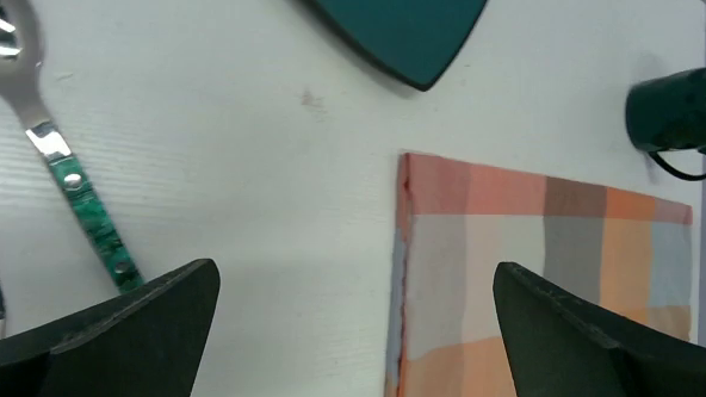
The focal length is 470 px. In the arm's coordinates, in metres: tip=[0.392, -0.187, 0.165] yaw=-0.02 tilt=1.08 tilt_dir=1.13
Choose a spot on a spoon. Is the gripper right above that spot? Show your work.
Spoon: pixel (61, 180)
Spot straight below the gripper: (212, 257)
Error right in the picture ≈ -0.074 m
Error up in the picture ≈ 0.037 m
Picture right, in the arm's axes = (cos(yaw), sin(yaw)) = (cos(-0.02), sin(-0.02)) = (1.000, -0.020)
Picture up, in the arm's axes = (-sin(yaw), cos(yaw)) = (0.020, 1.000)
Move = error right · picture right + error up · picture up = -0.074 · (1.000, -0.020) + 0.037 · (0.020, 1.000) = (-0.073, 0.038) m
New position = tip + move = (0.392, -0.187) + (-0.073, 0.038) = (0.319, -0.149) m
Distance to move = √((-0.073)² + 0.038²) = 0.082 m
Lined up (within 0.02 m)? 0.082 ≥ 0.02, so no
